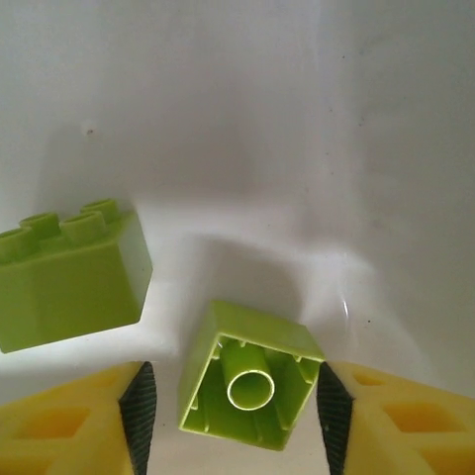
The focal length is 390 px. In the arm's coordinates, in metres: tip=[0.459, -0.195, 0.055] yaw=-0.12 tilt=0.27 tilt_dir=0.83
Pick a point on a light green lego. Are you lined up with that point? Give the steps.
Light green lego: pixel (250, 370)
Where the gripper would land: (230, 359)
Gap right in the image ~ 0.004 m
Gap up in the image ~ -0.002 m
Image right, in the arm's axes = (cos(yaw), sin(yaw)) = (cos(-0.12), sin(-0.12)) = (0.993, -0.120)
Image up, in the arm's axes = (-sin(yaw), cos(yaw)) = (0.120, 0.993)
Move = gap right * image right + gap up * image up = 0.004 * (0.993, -0.120) + (-0.002) * (0.120, 0.993) = (0.004, -0.002) m
Target = tip + move = (0.459, -0.195) + (0.004, -0.002) = (0.463, -0.197) m
Distance to move = sqrt(0.004**2 + (-0.002)**2) = 0.004 m
Lined up (within 0.02 m)? 0.004 < 0.02, so yes
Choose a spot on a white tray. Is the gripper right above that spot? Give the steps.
White tray: pixel (324, 119)
Where the gripper would land: (230, 359)
Gap right in the image ~ 0.029 m
Gap up in the image ~ 0.062 m
Image right, in the arm's axes = (cos(yaw), sin(yaw)) = (cos(-0.12), sin(-0.12)) = (0.993, -0.120)
Image up, in the arm's axes = (-sin(yaw), cos(yaw)) = (0.120, 0.993)
Move = gap right * image right + gap up * image up = 0.029 * (0.993, -0.120) + 0.062 * (0.120, 0.993) = (0.036, 0.058) m
Target = tip + move = (0.459, -0.195) + (0.036, 0.058) = (0.495, -0.137) m
Distance to move = sqrt(0.036**2 + 0.058**2) = 0.068 m
Lined up (within 0.02 m)? 0.068 >= 0.02, so no
